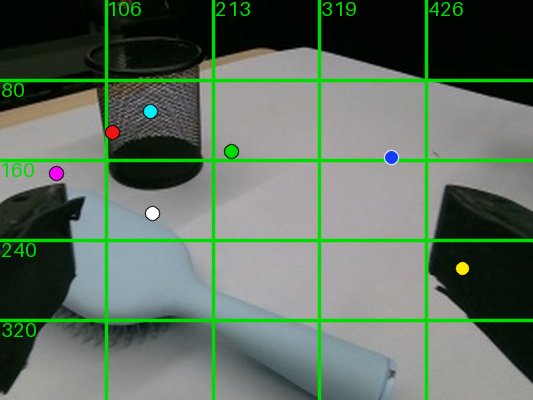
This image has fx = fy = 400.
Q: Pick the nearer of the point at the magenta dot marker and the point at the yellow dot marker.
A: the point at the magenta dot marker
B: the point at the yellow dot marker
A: B
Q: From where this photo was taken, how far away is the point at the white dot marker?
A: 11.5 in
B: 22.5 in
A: A
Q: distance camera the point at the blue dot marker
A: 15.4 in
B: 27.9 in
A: A
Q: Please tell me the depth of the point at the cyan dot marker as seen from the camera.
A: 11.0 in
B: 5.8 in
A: A
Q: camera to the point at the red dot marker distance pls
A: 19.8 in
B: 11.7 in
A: B
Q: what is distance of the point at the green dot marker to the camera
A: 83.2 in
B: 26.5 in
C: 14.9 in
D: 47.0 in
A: C
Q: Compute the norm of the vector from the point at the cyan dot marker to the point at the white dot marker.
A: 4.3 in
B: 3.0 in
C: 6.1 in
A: B
